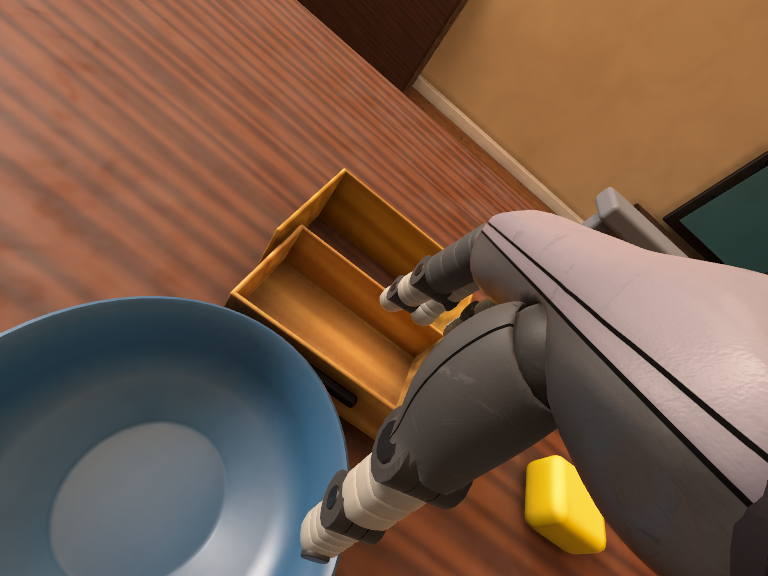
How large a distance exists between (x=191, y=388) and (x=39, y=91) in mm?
230

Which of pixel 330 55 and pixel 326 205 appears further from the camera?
pixel 330 55

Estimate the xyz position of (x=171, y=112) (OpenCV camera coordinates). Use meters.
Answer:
(-0.171, -0.141, 0.300)

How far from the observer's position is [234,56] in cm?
39.2

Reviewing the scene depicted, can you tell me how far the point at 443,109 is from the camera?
297.5cm

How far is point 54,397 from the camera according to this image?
153 millimetres

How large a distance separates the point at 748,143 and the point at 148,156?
363.4 centimetres

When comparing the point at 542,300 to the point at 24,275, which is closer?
the point at 542,300

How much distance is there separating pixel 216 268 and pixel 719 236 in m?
3.715

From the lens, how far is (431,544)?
8.80 inches

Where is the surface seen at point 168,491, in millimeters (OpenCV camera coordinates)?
(-95, 90, 165)

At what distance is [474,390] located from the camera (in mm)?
76

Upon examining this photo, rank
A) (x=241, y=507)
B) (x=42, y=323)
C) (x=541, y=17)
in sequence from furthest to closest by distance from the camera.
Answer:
1. (x=541, y=17)
2. (x=241, y=507)
3. (x=42, y=323)

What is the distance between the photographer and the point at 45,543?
0.137 metres

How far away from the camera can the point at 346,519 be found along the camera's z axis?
0.109 metres

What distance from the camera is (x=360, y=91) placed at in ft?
1.689

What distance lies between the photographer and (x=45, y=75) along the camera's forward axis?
25.4 centimetres

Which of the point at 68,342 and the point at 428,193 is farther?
the point at 428,193

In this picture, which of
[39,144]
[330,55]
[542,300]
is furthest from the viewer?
[330,55]

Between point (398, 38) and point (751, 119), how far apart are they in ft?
7.913

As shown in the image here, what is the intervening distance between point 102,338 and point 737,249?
389.2 cm

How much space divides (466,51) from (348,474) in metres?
3.275

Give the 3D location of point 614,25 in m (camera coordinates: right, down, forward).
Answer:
(1.499, -1.707, 2.421)
